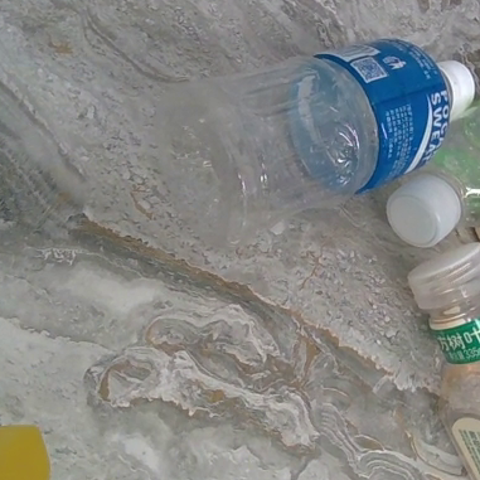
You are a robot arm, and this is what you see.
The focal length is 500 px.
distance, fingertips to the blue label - 163 mm.
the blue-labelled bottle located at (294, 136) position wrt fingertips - Right by 1 mm, then up by 38 mm, then forward by 114 mm.
